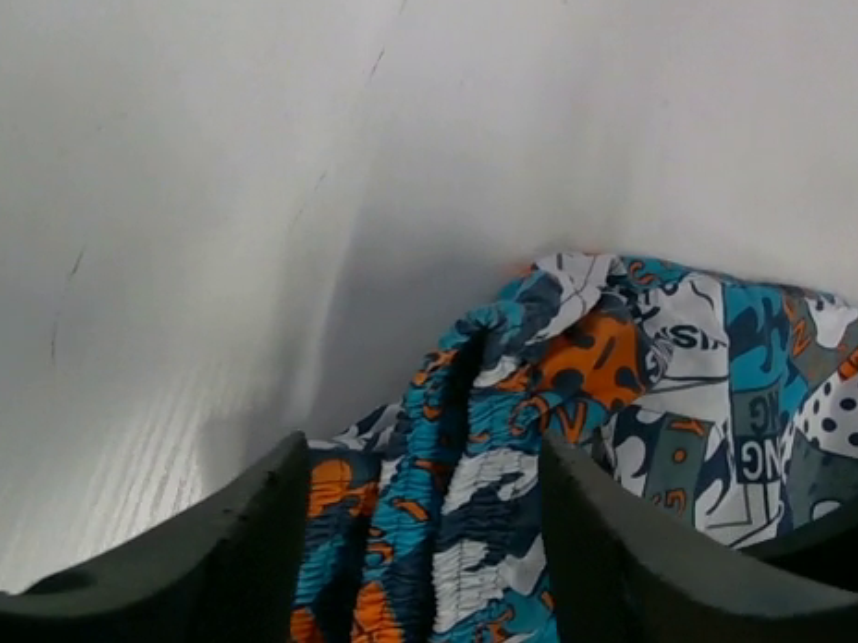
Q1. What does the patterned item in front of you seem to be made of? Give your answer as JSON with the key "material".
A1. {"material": "fabric"}

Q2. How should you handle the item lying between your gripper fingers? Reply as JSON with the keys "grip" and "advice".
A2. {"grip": "gentle pinch", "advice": "Close on a fold of the material and lift slowly so it doesn't slip or snag."}

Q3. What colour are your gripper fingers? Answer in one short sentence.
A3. Your question is about my fingers, and they look black.

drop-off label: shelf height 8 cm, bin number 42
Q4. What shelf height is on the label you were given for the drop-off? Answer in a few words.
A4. 8 cm

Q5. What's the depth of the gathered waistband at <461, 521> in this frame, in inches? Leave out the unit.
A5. 7.6

